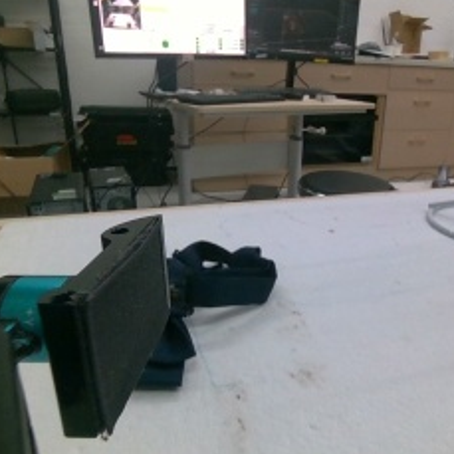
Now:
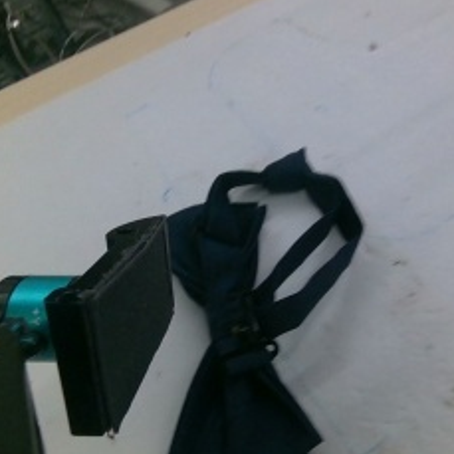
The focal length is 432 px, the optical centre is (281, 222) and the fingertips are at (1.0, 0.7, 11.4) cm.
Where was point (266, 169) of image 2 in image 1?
[231, 252]
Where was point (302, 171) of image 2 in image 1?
[254, 256]
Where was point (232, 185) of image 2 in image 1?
[206, 257]
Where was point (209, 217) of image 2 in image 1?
[191, 274]
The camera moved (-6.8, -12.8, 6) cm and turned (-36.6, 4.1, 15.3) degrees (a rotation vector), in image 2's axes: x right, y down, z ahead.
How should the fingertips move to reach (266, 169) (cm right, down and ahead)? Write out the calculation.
Match in image 1: (231, 252)
Lens distortion: small
With the camera's turn undone = (231, 252) rotated by (36.6, -4.1, -15.3) degrees = (156, -31)
Shift in y = -31 - 169 = -200 px
Pixels from centre = -31 - 222 = -253 px
Depth = (focal length * move down - pixels from centre * move ahead) / shift = (432 * (-12.8) - (-253) * 6) / (-200) = (-5529.6 - (-1518)) / (-200) = -4011.6 / (-200) = 20.1 cm
Right of the camera = (x - centre x) * depth / focal length = (266 - 281) * 20.1 / 432 = -0.7 cm
Down from the camera = (y - centre y) * depth / focal length = (169 - 222) * 20.1 / 432 = -2.5 cm
Offset = (right, down, depth) - fingertips = (-0.7, -2.5, 20.1) - (1.0, 0.7, 11.4) = (-1.7, -3.2, 8.7) cm
Would closing now pinch that exact spot? no
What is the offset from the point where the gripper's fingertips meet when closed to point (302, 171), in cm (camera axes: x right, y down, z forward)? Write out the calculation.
Match in image 1: (254, 256)
Lens distortion: small
With the camera's turn undone = (254, 256) rotated by (36.6, -4.1, -15.3) degrees = (184, -33)
Shift in y = -33 - 171 = -204 px
Pixels from centre = -33 - 222 = -255 px
Depth = (focal length * move down - pixels from centre * move ahead) / shift = (432 * (-12.8) - (-255) * 6) / (-204) = (-5529.6 - (-1530)) / (-204) = -3999.6 / (-204) = 19.6 cm
Right of the camera = (x - centre x) * depth / focal length = (302 - 281) * 19.6 / 432 = 1.0 cm
Down from the camera = (y - centre y) * depth / focal length = (171 - 222) * 19.6 / 432 = -2.3 cm
Offset = (right, down, depth) - fingertips = (1.0, -2.3, 19.6) - (1.0, 0.7, 11.4) = (0.0, -3.0, 8.2) cm
Would closing now pinch that exact spot? no
